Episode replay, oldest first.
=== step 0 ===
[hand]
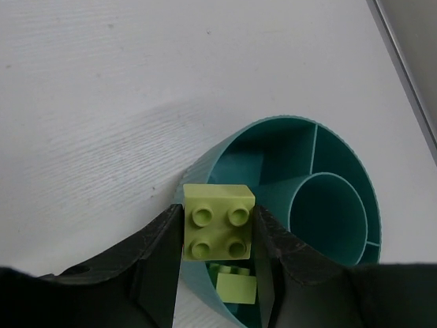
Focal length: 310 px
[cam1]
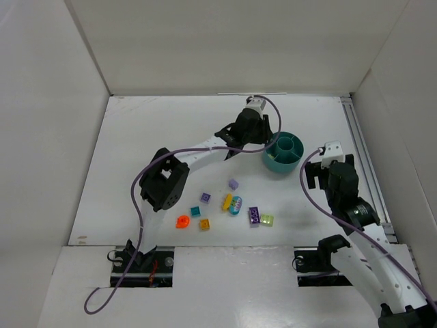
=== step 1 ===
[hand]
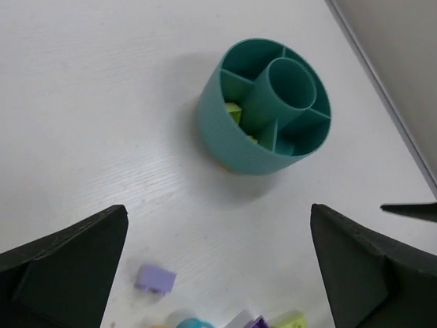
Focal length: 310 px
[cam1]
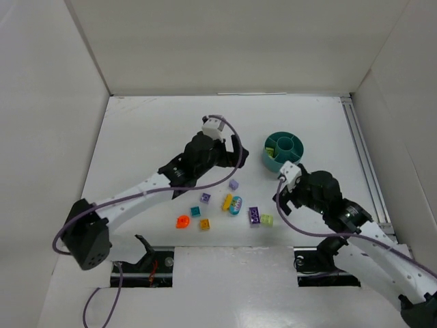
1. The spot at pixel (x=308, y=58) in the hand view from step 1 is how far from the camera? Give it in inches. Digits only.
21.1
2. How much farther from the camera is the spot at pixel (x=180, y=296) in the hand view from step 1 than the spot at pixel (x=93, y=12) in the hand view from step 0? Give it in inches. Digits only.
2.3
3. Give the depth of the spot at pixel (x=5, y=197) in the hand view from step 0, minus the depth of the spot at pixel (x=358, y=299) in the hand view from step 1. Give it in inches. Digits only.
4.9
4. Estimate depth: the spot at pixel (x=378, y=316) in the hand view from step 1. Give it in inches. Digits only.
3.2
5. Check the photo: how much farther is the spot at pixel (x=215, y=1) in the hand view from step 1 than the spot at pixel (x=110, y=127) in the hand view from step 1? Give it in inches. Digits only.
5.3
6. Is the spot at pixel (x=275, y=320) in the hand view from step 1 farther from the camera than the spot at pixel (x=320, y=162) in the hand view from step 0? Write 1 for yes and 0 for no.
1
